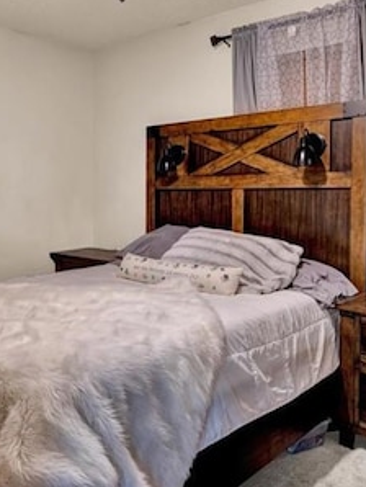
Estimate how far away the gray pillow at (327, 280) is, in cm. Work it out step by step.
Opposite edges: (299, 264), (356, 294)
Real size ≈ 34.5 cm
Size in the image = √((356 - 299)² + (294 - 264)²) = 64 px
Focal length ≈ 510 px
Distance = focal length · real size / size in the image = 510 · 34.5 / 64 = 274.9 cm
